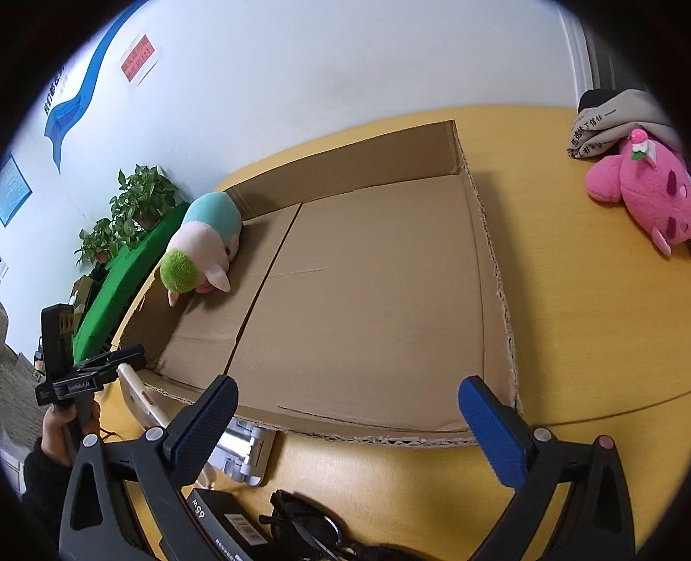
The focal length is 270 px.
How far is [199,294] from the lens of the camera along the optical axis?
0.393 meters

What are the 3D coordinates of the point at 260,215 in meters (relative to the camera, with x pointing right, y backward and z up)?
(-0.169, -0.480, 0.161)

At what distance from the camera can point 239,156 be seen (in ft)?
2.959

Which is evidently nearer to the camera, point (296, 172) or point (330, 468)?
point (330, 468)

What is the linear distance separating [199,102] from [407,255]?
1.041m

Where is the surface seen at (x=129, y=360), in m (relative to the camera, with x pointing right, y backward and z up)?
(-0.234, -0.209, -0.067)

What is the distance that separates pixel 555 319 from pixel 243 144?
1.088 m

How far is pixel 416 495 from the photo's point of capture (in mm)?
142

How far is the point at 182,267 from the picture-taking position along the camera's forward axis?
31.1cm

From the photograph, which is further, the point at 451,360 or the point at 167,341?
the point at 167,341

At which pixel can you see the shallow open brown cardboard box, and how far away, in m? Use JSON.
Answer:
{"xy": [375, 275], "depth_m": 0.274}

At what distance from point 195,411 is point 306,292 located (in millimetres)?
225

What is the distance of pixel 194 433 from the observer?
0.069m

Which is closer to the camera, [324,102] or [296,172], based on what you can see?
[296,172]

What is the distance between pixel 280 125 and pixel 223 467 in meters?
0.974

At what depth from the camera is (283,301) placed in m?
0.303

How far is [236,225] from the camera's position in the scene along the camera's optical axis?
1.284ft

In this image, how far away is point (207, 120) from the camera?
763 mm

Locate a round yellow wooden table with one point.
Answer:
(582,328)
